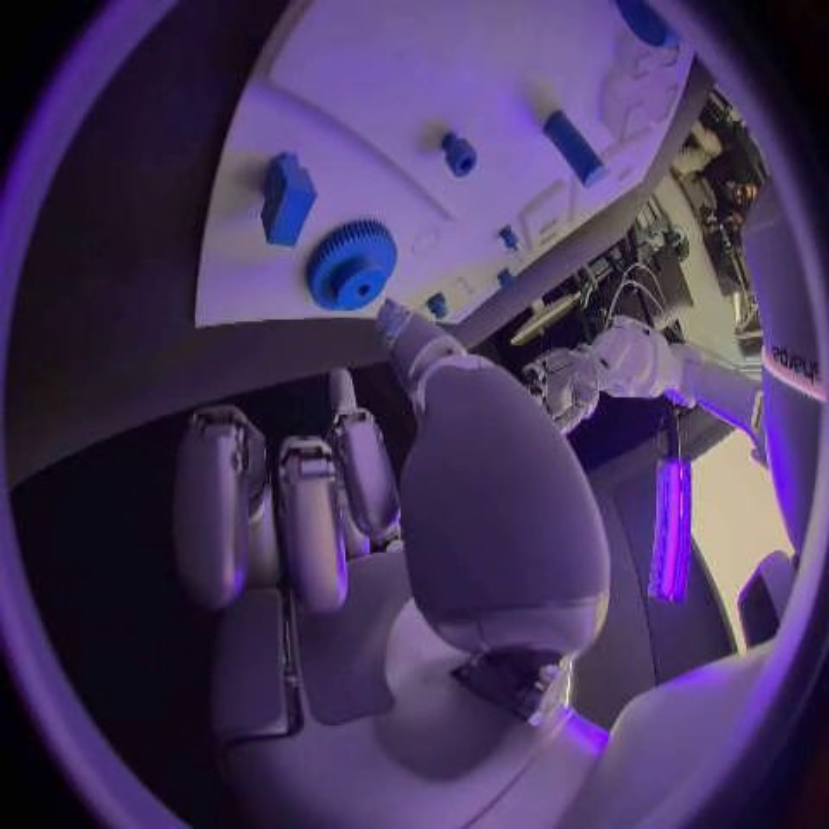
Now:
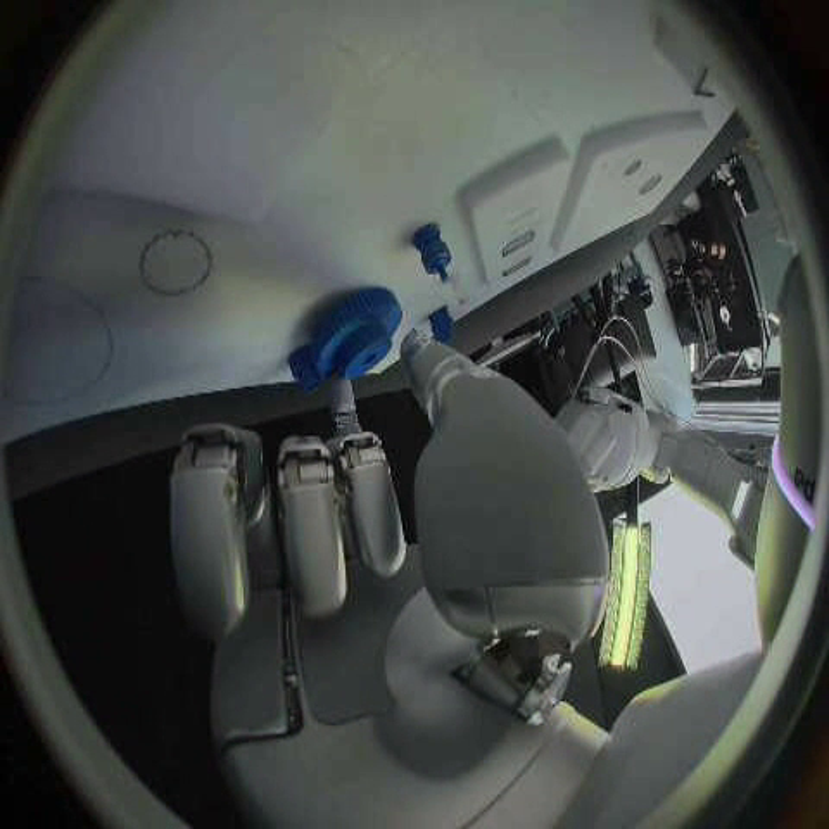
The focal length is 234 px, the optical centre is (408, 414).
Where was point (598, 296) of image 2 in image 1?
[626, 248]
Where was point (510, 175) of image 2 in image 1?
[541, 201]
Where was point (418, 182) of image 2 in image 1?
[506, 212]
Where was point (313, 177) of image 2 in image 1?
[477, 215]
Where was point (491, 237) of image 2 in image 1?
[535, 228]
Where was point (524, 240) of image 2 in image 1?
[551, 223]
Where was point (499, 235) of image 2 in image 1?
[539, 225]
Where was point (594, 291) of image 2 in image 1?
[622, 245]
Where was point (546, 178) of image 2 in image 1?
[558, 197]
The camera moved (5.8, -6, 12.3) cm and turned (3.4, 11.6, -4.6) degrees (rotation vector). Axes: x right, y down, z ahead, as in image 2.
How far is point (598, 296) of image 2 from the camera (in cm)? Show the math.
In image 1: (626, 248)
Lens distortion: too large to triangulate
Depth ≈ 52.1 cm
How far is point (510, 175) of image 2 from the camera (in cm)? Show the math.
In image 1: (541, 201)
Lens distortion: too large to triangulate
Depth ≈ 7.2 cm
